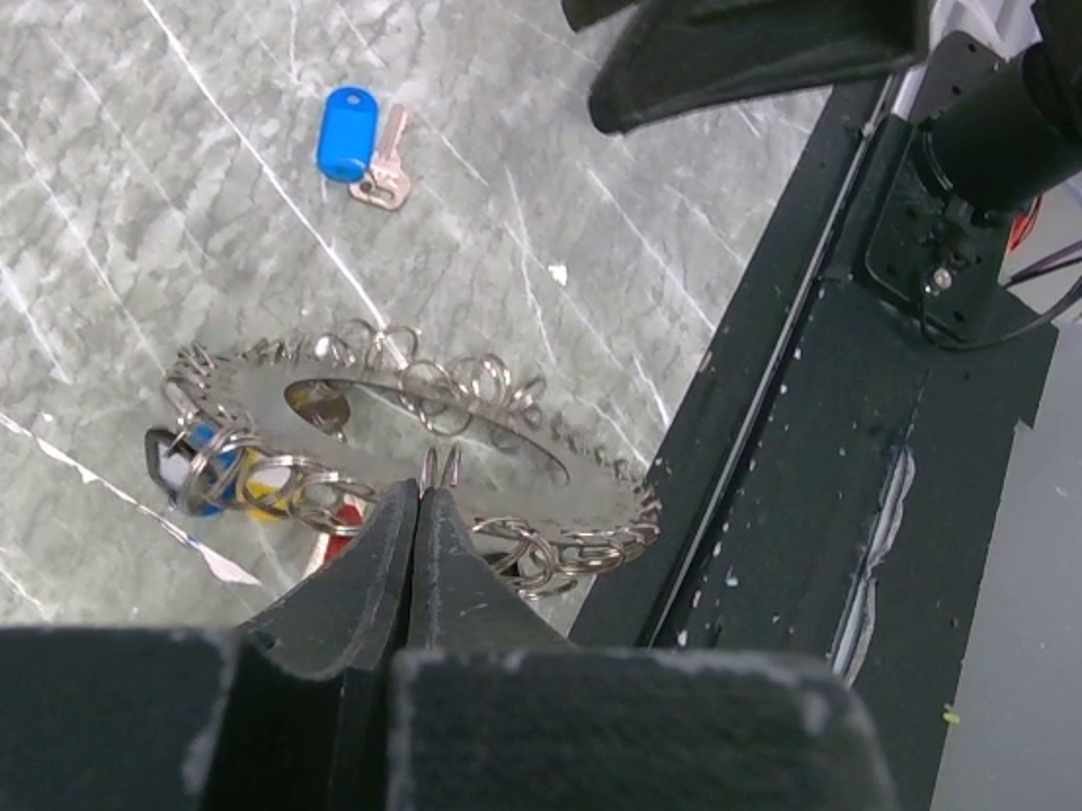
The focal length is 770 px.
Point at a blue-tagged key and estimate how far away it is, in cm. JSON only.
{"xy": [350, 116], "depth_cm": 31.9}
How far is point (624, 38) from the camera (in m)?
0.194
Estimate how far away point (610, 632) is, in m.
0.284
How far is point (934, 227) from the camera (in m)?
0.376
